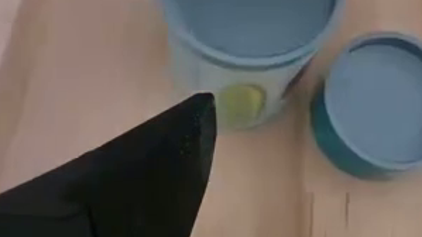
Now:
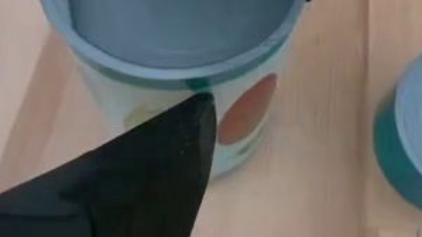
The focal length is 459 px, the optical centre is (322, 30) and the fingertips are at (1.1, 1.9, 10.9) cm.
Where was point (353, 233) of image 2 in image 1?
[292, 198]
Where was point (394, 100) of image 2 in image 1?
[324, 84]
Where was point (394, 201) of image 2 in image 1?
[327, 169]
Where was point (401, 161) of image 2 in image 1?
[331, 136]
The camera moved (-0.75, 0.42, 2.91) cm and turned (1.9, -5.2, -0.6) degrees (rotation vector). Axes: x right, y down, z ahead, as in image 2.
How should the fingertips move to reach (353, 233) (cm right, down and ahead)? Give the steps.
Same point in image 1: (292, 198)
Lens distortion: small
With the camera's turn undone = (292, 198) rotated by (-1.9, 5.2, 0.6) degrees = (332, 215)
Disparity in x = 332 − 353 = -21 px
Pixels from centre = 332 − 322 = 10 px
Depth = (focal length × move right − pixels from centre × move ahead) / disparity = (459 × (-0.75) − 10 × 2.91) / (-21) = (-344.25 − 29.1) / (-21) = -373.35 / (-21) = 17.8 cm
Right of the camera = (x − centre x) × depth / focal length = (353 − 322) × 17.8 / 459 = 1.2 cm
Down from the camera = (y − centre y) × depth / focal length = (233 − 30) × 17.8 / 459 = 7.9 cm
From the fingertips = (right, down, depth) − fingertips = (1.2, 7.9, 17.8) − (1.1, 1.9, 10.9) = (0.1, 6.0, 6.9) cm
Between the fingers? no
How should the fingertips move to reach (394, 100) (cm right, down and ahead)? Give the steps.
Same point in image 1: (324, 84)
Lens distortion: small
With the camera's turn undone = (324, 84) rotated by (-1.9, 5.2, 0.6) degrees = (365, 100)
Disparity in x = 365 − 394 = -29 px
Pixels from centre = 365 − 322 = 43 px
Depth = (focal length × move right − pixels from centre × move ahead) / disparity = (459 × (-0.75) − 43 × 2.91) / (-29) = (-344.25 − 125.13) / (-29) = -469.38 / (-29) = 16.2 cm
Right of the camera = (x − centre x) × depth / focal length = (394 − 322) × 16.2 / 459 = 2.5 cm
Down from the camera = (y − centre y) × depth / focal length = (100 − 30) × 16.2 / 459 = 2.5 cm
From the fingertips = (right, down, depth) − fingertips = (2.5, 2.5, 16.2) − (1.1, 1.9, 10.9) = (1.4, 0.6, 5.3) cm
Between the fingers? no
